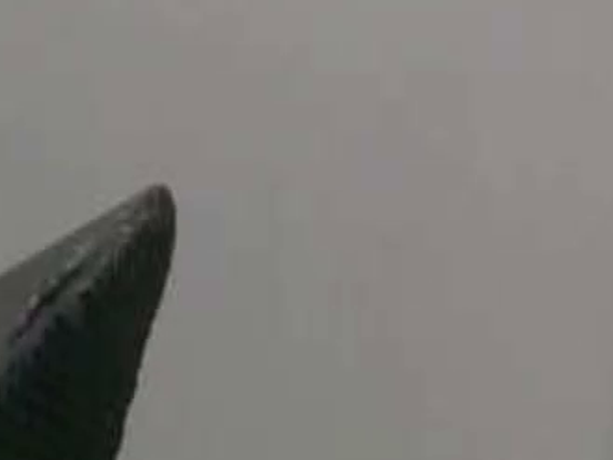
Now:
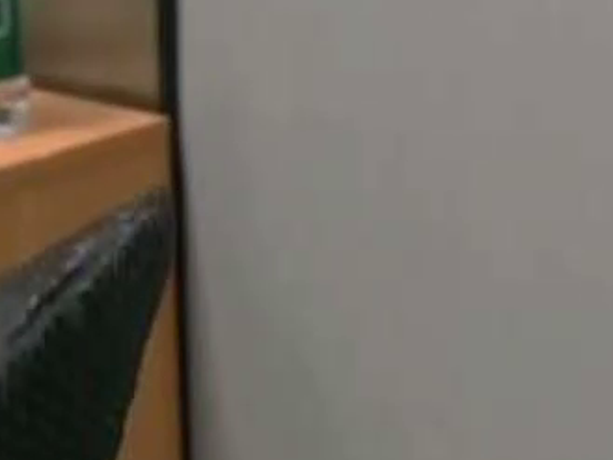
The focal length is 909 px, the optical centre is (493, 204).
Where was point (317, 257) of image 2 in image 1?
out of view
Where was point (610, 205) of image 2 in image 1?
[226, 179]
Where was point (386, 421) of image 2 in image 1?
hidden
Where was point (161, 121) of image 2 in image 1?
out of view
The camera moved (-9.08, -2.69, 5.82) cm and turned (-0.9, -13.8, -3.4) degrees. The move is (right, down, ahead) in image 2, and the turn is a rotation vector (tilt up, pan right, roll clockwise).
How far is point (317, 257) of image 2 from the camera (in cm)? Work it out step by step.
In image 1: out of view, so can't triangulate
Depth ~ 60.1 cm
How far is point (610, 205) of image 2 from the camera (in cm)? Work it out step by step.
In image 1: (226, 179)
Lens distortion: small
With the camera's turn undone = (226, 179) rotated by (0.9, 13.8, 3.4) degrees = (454, 157)
Disparity in x = 454 - 610 = -156 px
Pixels from centre = 454 - 493 = -39 px
Depth = (focal length * move right - pixels from centre * move ahead) / disparity = (909 * (-9.08) - (-39) * 5.82) / (-156) = (-8253.72 - (-226.98)) / (-156) = -8026.74 / (-156) = 51.5 cm
